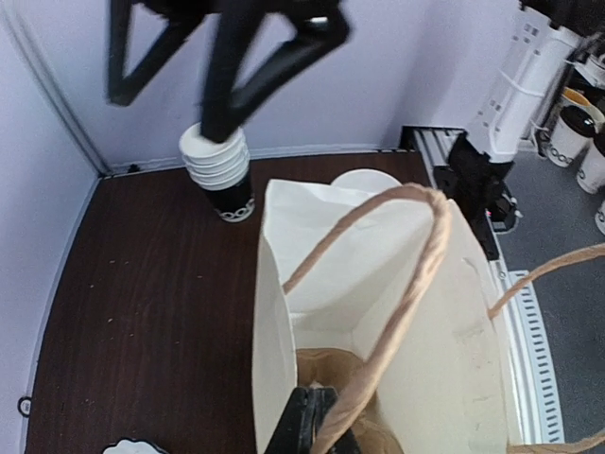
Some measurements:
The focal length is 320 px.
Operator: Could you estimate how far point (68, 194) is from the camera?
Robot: Approximately 55.0 cm.
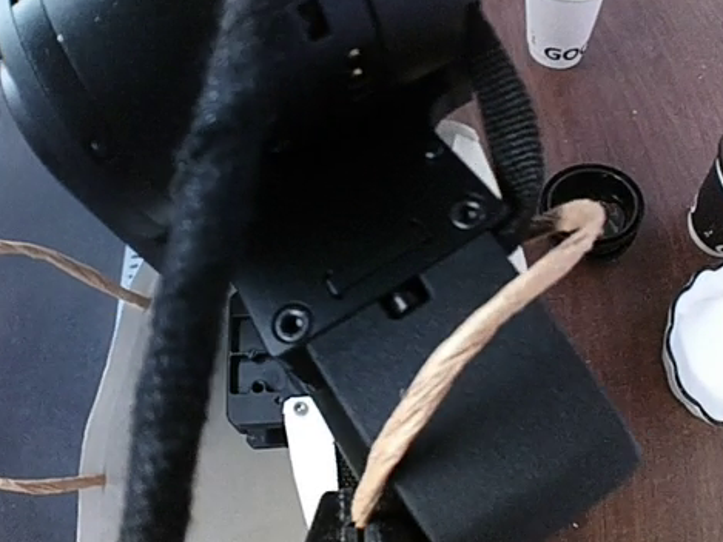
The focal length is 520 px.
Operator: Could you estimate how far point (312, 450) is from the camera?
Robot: Approximately 18.7 cm.
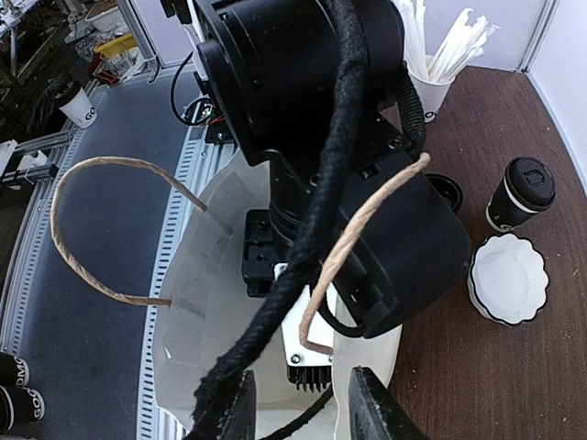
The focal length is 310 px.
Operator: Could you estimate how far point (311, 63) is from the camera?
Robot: Approximately 9.9 cm.
